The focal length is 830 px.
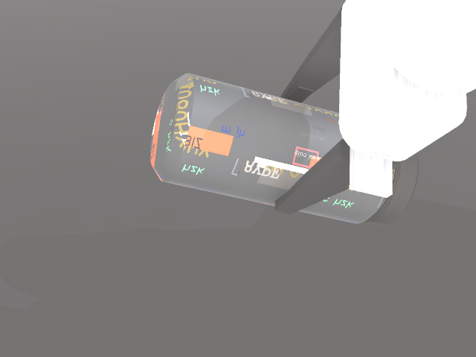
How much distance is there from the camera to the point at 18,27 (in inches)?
41.89

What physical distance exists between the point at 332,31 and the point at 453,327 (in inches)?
7.29

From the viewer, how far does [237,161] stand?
17.31 inches

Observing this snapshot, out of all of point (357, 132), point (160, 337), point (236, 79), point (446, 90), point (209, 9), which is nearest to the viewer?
point (446, 90)

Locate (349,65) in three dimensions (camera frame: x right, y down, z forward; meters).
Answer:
(0.051, -0.051, 0.375)

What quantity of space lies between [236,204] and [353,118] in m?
0.264

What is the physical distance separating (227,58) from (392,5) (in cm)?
61.7

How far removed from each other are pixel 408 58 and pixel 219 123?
0.131 meters

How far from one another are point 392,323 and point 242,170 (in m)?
0.129

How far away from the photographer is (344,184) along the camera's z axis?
1.346ft

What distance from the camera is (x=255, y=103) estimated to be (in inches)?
17.62

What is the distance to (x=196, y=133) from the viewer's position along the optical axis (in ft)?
1.408

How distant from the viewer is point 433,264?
21.10 inches

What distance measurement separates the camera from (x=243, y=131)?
43.8 centimetres

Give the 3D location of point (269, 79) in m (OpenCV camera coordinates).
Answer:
(0.033, -0.104, 0.869)

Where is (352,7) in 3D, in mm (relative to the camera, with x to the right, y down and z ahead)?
(53, -80, 386)

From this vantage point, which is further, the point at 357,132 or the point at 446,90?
the point at 357,132

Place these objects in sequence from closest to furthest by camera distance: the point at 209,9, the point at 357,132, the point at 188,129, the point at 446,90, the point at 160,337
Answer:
the point at 446,90 → the point at 357,132 → the point at 188,129 → the point at 160,337 → the point at 209,9

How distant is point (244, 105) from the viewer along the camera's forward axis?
44.3 centimetres

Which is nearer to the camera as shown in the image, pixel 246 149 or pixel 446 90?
pixel 446 90

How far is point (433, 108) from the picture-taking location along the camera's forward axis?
1.120 ft

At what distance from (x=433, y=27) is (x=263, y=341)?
0.222 metres

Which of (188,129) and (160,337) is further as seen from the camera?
(160,337)
